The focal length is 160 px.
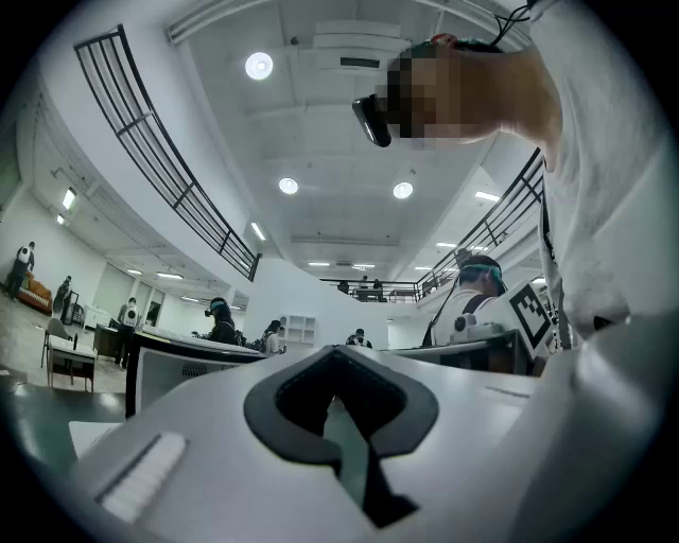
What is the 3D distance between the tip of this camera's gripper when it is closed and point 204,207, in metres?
4.078

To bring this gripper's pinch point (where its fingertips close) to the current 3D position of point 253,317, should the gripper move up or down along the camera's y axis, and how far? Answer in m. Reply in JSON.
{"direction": "down", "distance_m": 1.395}

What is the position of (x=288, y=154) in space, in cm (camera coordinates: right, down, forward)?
(-135.0, -331.6, 402.2)

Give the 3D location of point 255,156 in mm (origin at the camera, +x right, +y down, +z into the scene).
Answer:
(-2293, -3227, 3822)

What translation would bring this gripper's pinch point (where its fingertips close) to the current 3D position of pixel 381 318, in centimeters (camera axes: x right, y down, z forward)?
(136.4, 144.8, 433.0)

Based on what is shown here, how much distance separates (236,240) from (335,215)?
3631mm

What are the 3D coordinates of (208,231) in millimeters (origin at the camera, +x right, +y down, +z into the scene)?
(-2860, -812, 3054)

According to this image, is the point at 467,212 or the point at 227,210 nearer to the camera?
the point at 227,210

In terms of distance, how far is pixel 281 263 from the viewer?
512.8 centimetres

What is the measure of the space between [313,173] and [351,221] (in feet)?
7.794

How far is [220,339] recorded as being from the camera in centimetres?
126.2

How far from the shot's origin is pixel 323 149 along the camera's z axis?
153.67 inches

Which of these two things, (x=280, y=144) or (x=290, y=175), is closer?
(x=280, y=144)

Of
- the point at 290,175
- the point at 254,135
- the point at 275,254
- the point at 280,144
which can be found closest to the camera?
the point at 254,135

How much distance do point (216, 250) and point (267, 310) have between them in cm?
212.4

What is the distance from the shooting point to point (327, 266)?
370.80 inches

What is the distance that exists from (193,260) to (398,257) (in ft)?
26.393

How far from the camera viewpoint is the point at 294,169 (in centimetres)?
444.4

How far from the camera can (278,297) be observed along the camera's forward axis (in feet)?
14.906

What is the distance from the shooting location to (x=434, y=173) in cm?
405.0

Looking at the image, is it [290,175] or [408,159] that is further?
[290,175]

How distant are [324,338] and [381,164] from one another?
5224 millimetres

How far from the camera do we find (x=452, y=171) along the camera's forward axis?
3819 millimetres

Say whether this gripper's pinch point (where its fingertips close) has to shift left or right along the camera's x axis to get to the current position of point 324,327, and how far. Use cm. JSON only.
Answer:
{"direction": "left", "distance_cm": 28.6}

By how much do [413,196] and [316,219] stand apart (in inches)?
145.13

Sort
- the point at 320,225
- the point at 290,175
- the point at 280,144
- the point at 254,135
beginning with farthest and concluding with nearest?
1. the point at 320,225
2. the point at 290,175
3. the point at 280,144
4. the point at 254,135

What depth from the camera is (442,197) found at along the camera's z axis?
469.5 centimetres
